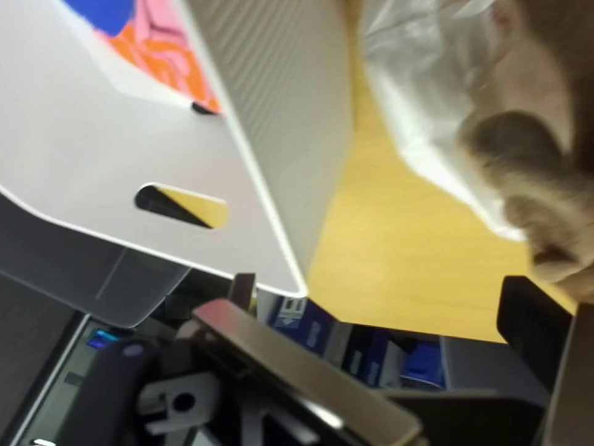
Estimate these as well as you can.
### Distance of the surface at (5, 181) from the lens in mm? Use a full sentence.
The range from the camera to the surface at (5, 181) is 415 mm.

### depth of the surface at (360, 234)
Report lengths in mm. Use a full sentence.
Judging by eye, the surface at (360, 234) is 600 mm from the camera.

### what's the real distance the surface at (217, 30) to the surface at (27, 347)
Report lengths in mm. Use a full sentence.
The distance from the surface at (217, 30) to the surface at (27, 347) is 3641 mm.

### How far is the surface at (135, 343) from me, looking through this camera in mm? Use a full sentence.
From the lens, the surface at (135, 343) is about 106 mm away.

### How far away does the surface at (354, 69) sit from the point where this was shot in mm? Use a full sentence.
The distance between the camera and the surface at (354, 69) comes out to 347 mm.

### Estimate how far from the lens the surface at (320, 122) is. Report lengths in mm. Use a full sentence.
The range from the camera to the surface at (320, 122) is 290 mm.

### Is it more than 5000 mm from the camera to the surface at (27, 347)? Return a boolean.
False

